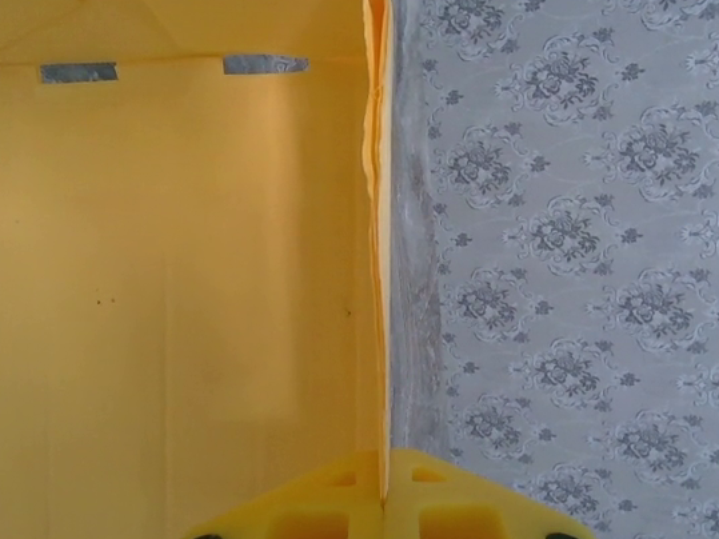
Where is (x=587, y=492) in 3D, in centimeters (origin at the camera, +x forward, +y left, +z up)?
(44.2, -19.9, -19.5)

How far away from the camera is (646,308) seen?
38.9 centimetres

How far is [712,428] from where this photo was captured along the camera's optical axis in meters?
0.39

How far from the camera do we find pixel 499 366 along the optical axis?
45.0 centimetres

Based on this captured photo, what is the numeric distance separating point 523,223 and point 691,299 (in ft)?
0.44

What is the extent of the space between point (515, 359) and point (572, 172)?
0.532 ft

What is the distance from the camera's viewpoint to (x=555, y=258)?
0.41 metres

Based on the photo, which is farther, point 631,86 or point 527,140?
point 527,140

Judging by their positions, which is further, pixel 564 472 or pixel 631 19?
pixel 564 472

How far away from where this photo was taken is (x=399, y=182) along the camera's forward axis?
0.35 meters

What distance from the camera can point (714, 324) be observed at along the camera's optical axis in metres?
0.37

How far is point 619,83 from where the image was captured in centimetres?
36.4

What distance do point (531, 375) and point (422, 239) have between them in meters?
0.16

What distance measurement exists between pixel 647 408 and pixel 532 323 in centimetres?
11.2

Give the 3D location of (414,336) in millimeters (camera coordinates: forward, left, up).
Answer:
(381, -40, -49)

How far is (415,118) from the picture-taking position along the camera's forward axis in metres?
0.38

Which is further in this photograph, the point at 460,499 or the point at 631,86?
the point at 631,86

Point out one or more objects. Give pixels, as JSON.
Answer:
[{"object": "paper box", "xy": [162, 292]}]
